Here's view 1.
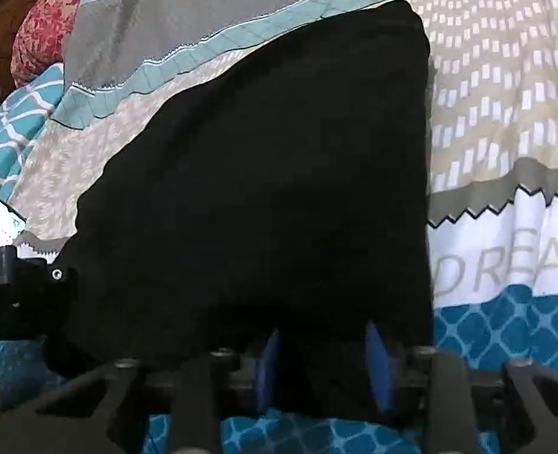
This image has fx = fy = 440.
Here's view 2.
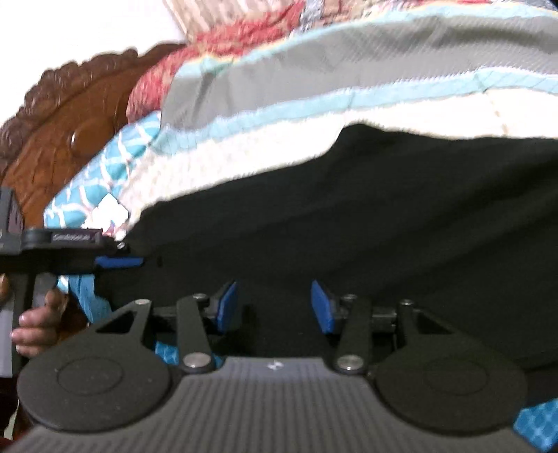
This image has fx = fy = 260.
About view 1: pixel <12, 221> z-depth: 566 millimeters.
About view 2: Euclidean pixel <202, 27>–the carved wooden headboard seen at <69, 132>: 948 millimeters.
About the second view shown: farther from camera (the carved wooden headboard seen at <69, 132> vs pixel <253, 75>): The carved wooden headboard seen at <69, 132>.
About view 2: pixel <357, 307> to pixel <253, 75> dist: 710 millimeters.
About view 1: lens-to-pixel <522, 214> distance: 167 millimeters.
